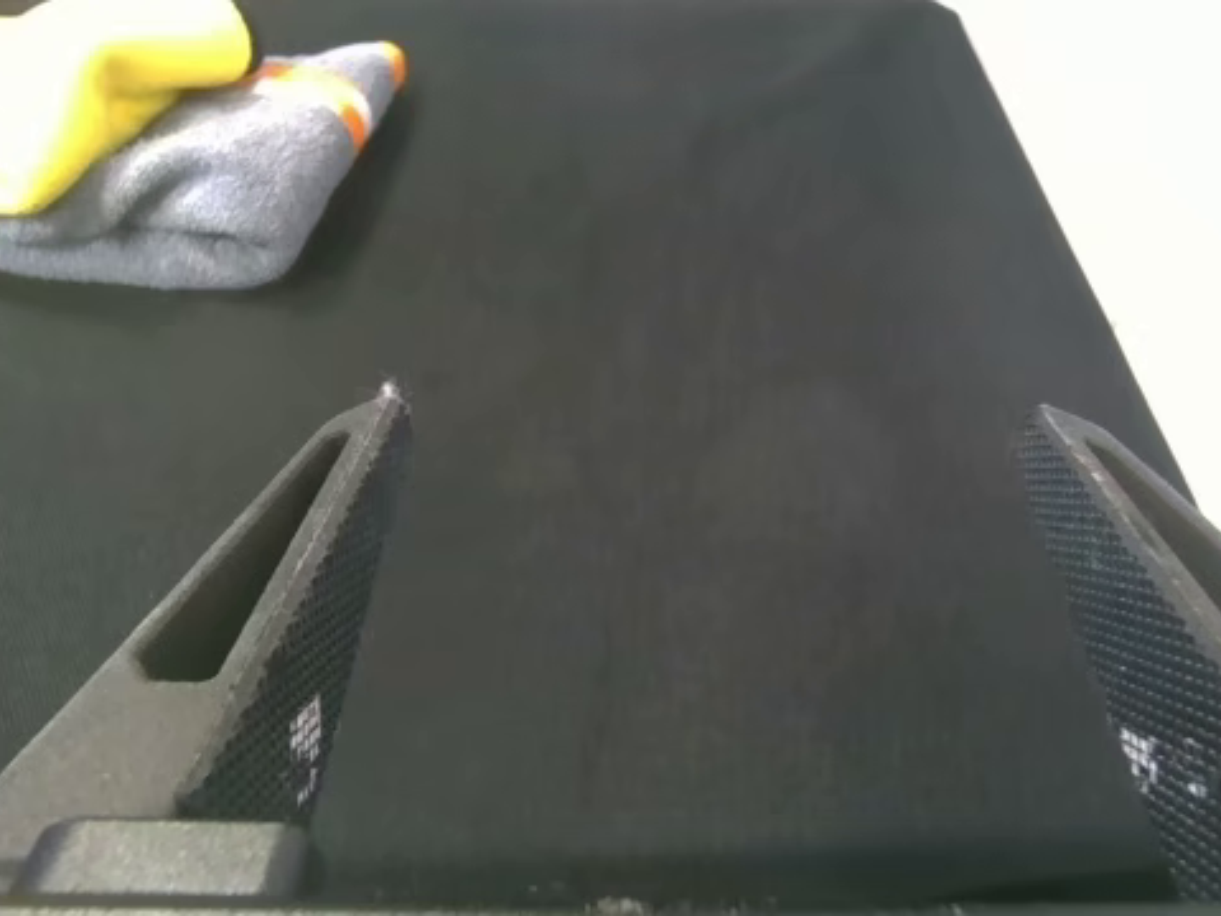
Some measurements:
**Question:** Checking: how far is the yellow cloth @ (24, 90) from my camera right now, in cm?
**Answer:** 36.3

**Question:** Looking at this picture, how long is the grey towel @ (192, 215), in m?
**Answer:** 0.203

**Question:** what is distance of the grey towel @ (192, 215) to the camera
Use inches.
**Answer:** 14.9

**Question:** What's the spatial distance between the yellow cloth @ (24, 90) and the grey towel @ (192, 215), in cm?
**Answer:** 8.6

